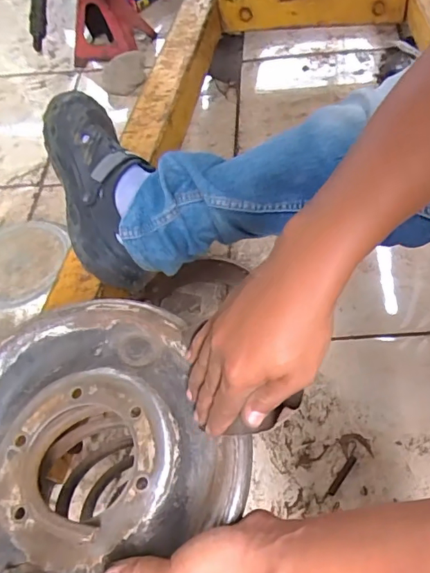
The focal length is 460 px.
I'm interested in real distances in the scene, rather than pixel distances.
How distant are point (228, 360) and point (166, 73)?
2.480 ft

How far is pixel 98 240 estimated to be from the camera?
613 mm

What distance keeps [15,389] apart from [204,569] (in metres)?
0.24

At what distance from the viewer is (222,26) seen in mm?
1085

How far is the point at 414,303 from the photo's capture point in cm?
72.0

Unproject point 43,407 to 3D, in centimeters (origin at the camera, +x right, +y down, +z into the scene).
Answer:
(-13.5, 10.5, 41.9)

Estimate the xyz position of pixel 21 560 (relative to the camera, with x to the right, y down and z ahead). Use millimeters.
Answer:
(-138, 208, 368)

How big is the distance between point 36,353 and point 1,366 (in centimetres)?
2.9

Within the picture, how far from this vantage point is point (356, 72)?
1.13 meters

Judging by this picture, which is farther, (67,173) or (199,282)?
(199,282)

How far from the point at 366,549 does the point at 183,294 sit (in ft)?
2.00

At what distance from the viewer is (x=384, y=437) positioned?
611mm

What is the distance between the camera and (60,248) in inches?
30.42

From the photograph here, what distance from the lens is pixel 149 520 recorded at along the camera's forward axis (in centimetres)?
35.3

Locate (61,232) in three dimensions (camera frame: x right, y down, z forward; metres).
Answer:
(-0.220, -0.076, 0.792)

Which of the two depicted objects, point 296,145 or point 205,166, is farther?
point 205,166

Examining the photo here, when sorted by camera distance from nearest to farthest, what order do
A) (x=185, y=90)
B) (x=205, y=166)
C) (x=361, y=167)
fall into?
(x=361, y=167) < (x=205, y=166) < (x=185, y=90)

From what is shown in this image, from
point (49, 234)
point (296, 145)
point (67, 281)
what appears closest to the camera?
point (296, 145)

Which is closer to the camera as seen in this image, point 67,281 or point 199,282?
point 67,281

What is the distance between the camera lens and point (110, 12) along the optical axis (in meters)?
1.18

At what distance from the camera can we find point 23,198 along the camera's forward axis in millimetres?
1059

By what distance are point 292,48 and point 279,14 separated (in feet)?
0.80

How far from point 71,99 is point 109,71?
1.796ft
